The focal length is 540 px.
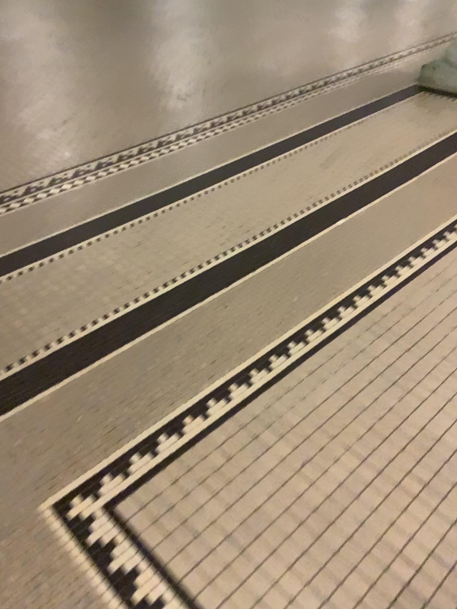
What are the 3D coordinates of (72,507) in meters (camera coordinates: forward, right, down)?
(1.19, -0.34, 0.45)

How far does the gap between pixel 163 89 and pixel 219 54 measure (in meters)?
0.90

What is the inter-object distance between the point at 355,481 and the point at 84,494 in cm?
61

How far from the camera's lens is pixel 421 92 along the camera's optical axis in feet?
11.3

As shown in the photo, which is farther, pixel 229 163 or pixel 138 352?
pixel 229 163

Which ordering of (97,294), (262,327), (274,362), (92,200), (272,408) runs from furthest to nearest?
(92,200)
(97,294)
(262,327)
(274,362)
(272,408)

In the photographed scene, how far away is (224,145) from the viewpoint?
9.25 feet

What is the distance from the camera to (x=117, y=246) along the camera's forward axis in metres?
2.04

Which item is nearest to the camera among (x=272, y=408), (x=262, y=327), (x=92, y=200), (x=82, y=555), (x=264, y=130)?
(x=82, y=555)

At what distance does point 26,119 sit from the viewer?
3.22 m

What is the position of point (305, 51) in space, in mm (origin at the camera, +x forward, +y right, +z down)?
(4228, 608, -2003)

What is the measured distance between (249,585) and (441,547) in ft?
1.31

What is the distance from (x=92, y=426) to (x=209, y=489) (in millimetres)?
353

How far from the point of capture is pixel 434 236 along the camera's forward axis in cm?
203

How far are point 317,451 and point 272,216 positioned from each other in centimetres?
116

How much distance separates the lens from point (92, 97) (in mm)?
3548

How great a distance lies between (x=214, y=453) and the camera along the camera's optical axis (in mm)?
1289

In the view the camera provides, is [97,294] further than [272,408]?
Yes

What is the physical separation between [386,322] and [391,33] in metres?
3.64

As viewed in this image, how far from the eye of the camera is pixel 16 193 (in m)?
2.44

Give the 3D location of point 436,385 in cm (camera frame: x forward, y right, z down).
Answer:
(143, 55, 22)

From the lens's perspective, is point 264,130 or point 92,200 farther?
point 264,130

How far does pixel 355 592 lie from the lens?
1.03 meters
